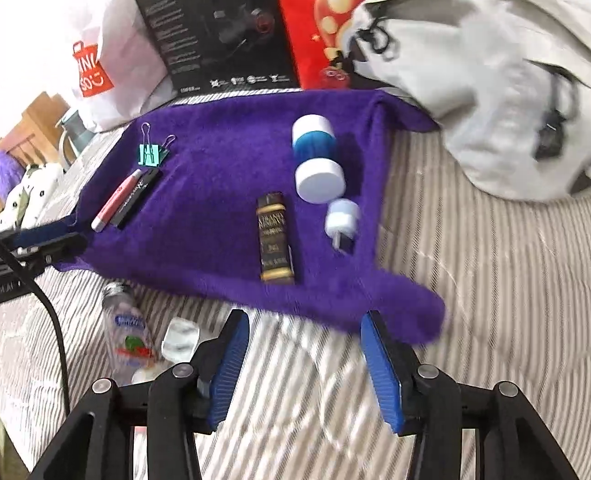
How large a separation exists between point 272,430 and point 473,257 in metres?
0.182

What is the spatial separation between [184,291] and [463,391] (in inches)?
7.37

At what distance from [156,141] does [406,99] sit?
0.310 m

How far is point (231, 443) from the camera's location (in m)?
0.145

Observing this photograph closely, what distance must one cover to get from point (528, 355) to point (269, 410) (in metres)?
0.178

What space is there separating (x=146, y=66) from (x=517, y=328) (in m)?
0.545

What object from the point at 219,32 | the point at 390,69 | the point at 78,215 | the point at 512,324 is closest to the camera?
the point at 512,324

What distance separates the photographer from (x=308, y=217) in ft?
0.710

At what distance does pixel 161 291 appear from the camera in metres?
0.216

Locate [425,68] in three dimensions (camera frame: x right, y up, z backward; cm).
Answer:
(9.3, 12.5, -16.1)

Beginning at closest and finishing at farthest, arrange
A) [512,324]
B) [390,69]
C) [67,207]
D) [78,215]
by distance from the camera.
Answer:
[512,324]
[390,69]
[78,215]
[67,207]

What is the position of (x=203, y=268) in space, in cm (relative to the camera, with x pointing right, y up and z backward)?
(-7.3, -2.2, -21.5)

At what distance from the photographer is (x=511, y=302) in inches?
5.98

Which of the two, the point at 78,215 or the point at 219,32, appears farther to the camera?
the point at 219,32

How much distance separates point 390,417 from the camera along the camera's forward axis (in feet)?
0.223

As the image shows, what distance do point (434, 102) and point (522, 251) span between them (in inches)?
5.25

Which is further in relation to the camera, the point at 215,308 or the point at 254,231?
the point at 254,231

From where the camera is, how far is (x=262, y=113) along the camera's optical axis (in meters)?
0.282

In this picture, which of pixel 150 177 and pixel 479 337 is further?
pixel 150 177

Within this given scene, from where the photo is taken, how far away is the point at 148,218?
261 mm

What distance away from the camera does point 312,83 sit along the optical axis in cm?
30.6

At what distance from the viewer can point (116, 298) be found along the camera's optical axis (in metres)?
0.186

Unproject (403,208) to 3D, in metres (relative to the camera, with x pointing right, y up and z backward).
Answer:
(0.085, 0.026, -0.211)
